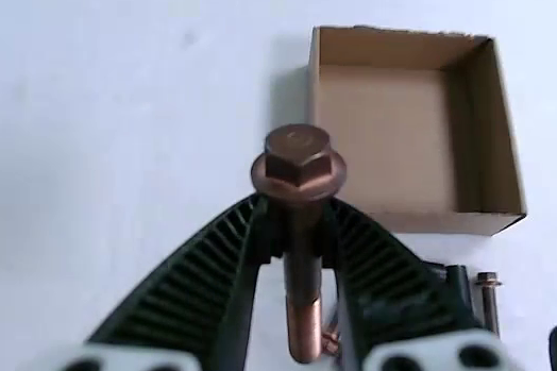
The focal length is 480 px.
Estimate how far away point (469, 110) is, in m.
0.448
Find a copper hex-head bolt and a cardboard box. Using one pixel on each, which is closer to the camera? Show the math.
Copper hex-head bolt: pixel (298, 172), depth ~ 11.3 cm
Cardboard box: pixel (409, 103), depth ~ 44.6 cm
Comparison: 11.3 < 44.6
Answer: copper hex-head bolt
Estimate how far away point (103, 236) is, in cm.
35.8
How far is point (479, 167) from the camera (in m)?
0.417
